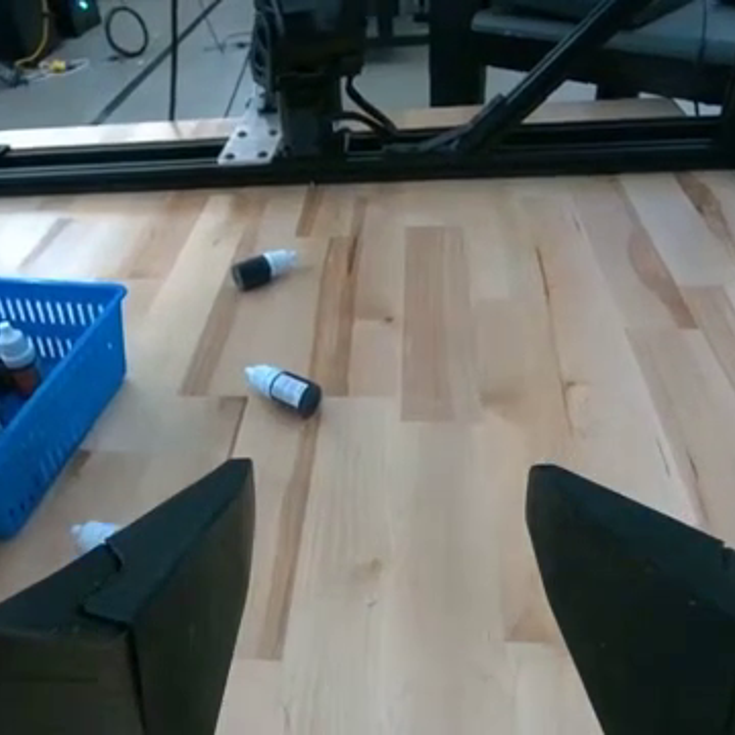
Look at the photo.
**Question:** Which direction and how far sideways to align the fingertips with the small bottle near (x=274, y=380)?
**Answer:** left by 4.3 centimetres

**Question:** Which direction and how far sideways to align the fingertips with the blue basket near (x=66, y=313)?
**Answer:** left by 16.9 centimetres

**Question:** How far should I advance the hand so its fingertips are level with the small bottle near (x=274, y=380)?
**Answer:** ~24.6 centimetres

